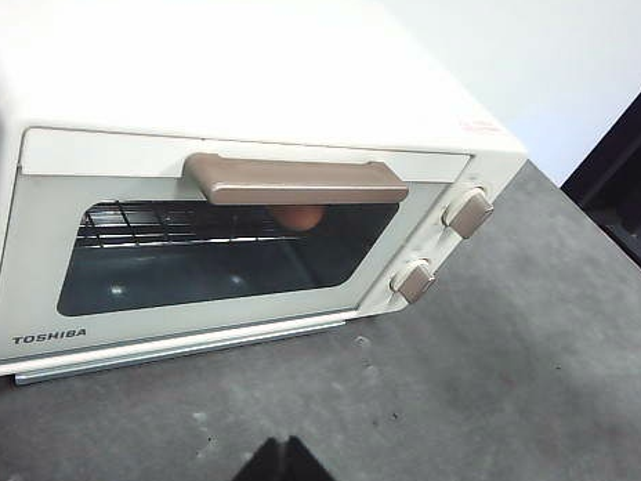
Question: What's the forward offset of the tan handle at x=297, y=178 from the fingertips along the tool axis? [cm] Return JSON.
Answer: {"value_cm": 21.6}

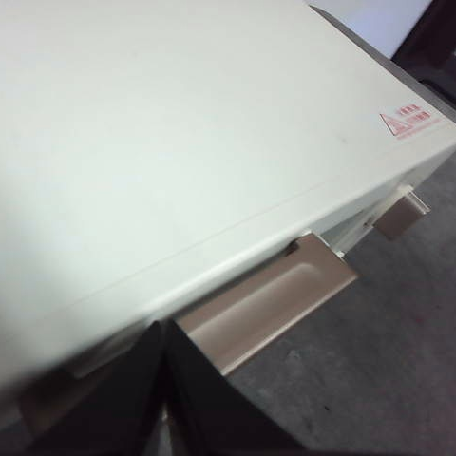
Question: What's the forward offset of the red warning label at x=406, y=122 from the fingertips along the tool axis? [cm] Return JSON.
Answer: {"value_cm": 13.9}

